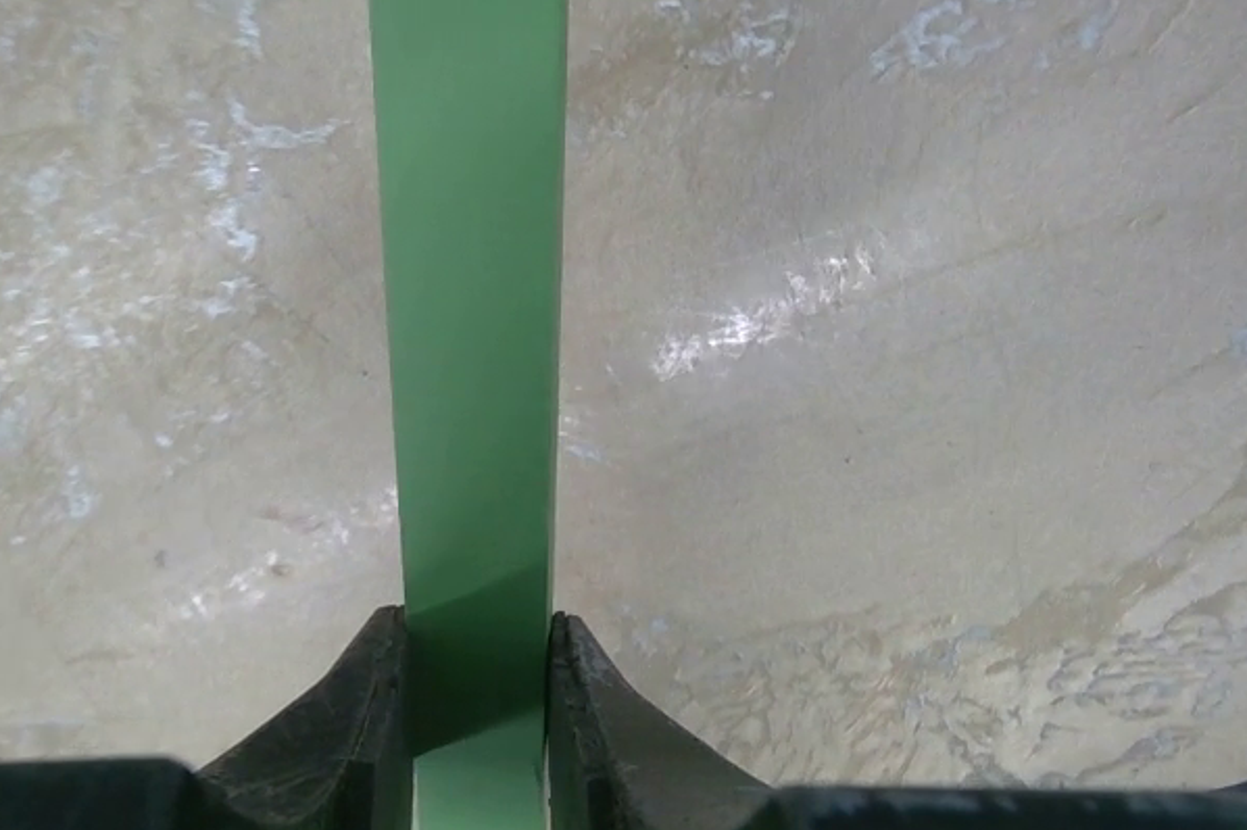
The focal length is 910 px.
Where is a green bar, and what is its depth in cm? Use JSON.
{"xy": [466, 21], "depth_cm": 9.3}
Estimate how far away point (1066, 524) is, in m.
0.215
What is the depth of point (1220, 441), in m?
0.205
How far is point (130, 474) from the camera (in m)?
0.217
